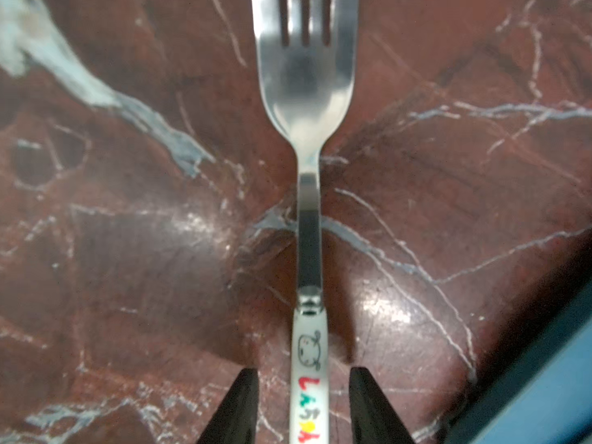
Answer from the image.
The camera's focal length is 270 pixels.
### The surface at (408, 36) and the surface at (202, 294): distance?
9.1 cm

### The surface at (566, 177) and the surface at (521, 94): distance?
2.8 cm

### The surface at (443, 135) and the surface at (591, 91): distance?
3.8 cm

